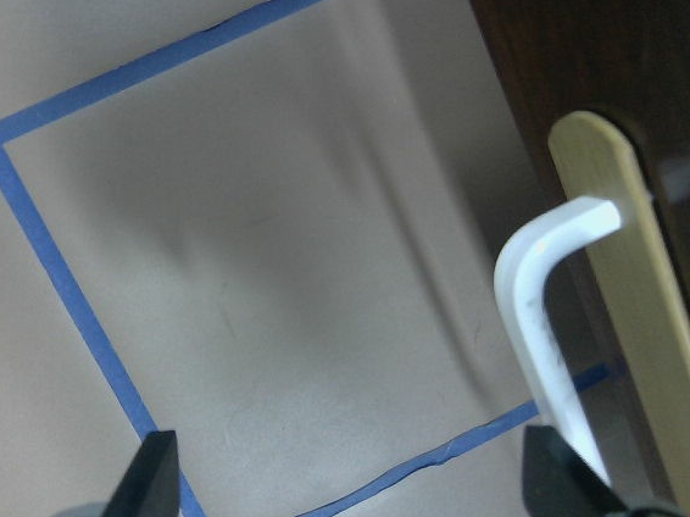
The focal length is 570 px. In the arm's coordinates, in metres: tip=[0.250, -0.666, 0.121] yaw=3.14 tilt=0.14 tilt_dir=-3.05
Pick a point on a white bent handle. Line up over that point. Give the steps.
White bent handle: at (585, 220)
Spot straight below the gripper: (296, 328)
Gap right in the picture ≈ 0.053 m
Gap up in the picture ≈ 0.062 m
Picture right, in the arm's axes = (cos(yaw), sin(yaw)) = (cos(3.14), sin(3.14)) = (-1.000, 0.002)
Picture up, in the arm's axes = (-sin(yaw), cos(yaw)) = (-0.002, -1.000)
Move = gap right × picture right + gap up × picture up = 0.053 × (-1.000, 0.002) + 0.062 × (-0.002, -1.000) = (-0.053, -0.062) m
Target = tip + move = (0.250, -0.666) + (-0.053, -0.062) = (0.197, -0.728) m
Length of the move = √((-0.053)² + (-0.062)²) = 0.082 m
Lined up before moving (within 0.02 m)? 0.082 ≥ 0.02, so no
